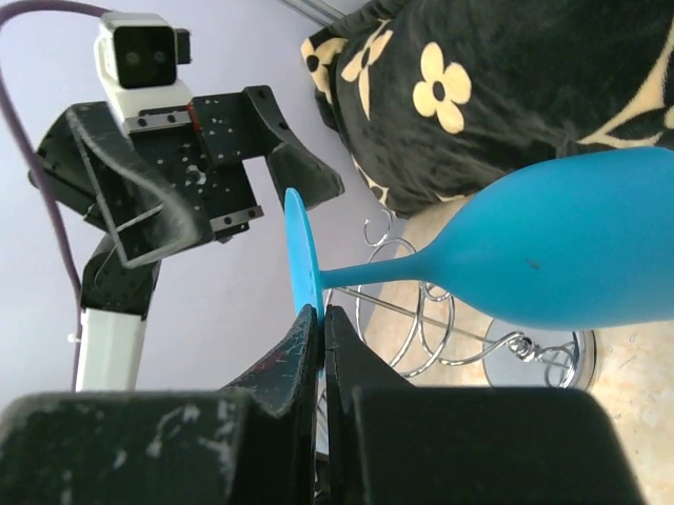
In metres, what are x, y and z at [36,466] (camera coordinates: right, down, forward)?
(-0.022, 0.015, 0.030)

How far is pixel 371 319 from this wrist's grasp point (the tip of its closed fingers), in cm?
74.1

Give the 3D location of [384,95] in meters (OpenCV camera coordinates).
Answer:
(0.072, -0.241, 0.615)

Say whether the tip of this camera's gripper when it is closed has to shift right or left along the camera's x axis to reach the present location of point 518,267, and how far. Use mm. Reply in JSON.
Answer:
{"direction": "right", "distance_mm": 73}

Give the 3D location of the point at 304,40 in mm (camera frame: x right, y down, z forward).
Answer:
(-62, -420, 798)

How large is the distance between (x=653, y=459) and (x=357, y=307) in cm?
58.4

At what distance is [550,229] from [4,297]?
0.735 metres

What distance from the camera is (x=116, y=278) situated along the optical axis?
1.127 feet

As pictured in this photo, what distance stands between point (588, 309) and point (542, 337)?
377mm

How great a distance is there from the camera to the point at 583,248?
0.150 meters

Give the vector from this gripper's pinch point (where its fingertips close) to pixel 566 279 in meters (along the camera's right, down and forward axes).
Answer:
(0.089, -0.011, 0.003)

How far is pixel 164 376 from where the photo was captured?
0.806 metres

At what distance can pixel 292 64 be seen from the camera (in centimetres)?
79.8

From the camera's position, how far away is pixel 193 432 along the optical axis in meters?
0.032

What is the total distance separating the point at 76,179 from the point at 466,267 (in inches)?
11.93

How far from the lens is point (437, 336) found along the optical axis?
26.78 inches

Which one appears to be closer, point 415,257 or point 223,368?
point 415,257

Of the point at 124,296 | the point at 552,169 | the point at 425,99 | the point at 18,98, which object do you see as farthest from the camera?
the point at 18,98

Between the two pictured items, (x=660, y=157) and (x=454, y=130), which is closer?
(x=660, y=157)

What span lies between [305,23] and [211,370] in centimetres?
71.5

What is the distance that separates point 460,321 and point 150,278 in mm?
466

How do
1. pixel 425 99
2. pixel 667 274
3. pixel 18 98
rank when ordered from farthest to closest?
pixel 18 98 → pixel 425 99 → pixel 667 274

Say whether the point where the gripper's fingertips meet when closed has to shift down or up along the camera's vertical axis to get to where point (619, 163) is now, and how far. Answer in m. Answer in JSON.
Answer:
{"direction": "up", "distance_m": 0.059}

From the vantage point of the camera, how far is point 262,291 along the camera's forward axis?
85.4 centimetres

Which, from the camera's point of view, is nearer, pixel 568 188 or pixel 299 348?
pixel 299 348

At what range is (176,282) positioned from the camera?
78.5 cm

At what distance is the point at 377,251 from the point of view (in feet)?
2.879
